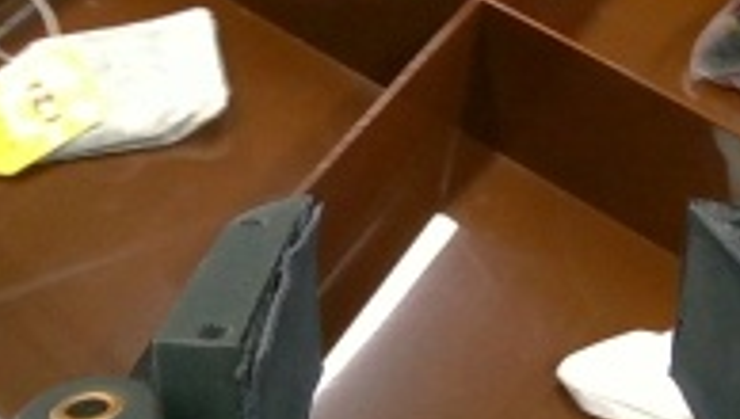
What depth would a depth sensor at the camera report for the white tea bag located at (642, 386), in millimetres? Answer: 174 mm.
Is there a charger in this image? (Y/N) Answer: N.
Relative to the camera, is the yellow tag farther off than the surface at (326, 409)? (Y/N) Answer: Y.
